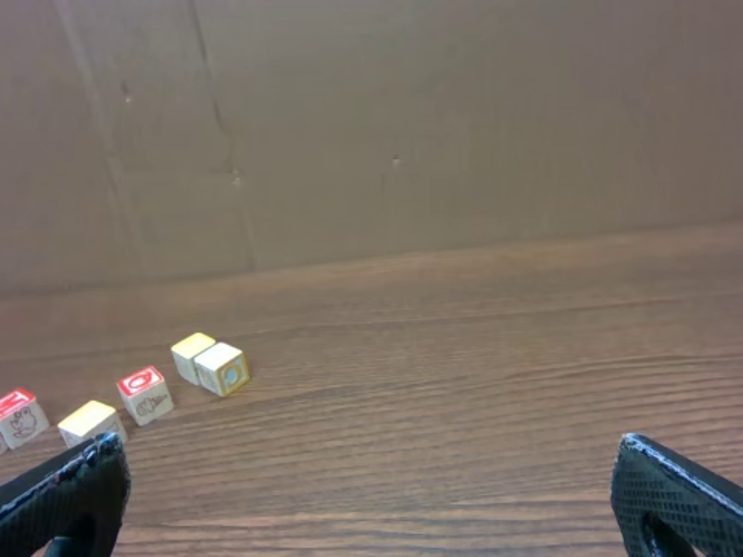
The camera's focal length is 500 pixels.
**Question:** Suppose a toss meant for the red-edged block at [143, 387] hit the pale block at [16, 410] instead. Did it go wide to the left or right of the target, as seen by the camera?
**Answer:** left

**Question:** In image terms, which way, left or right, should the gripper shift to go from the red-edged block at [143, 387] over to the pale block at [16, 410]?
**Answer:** left

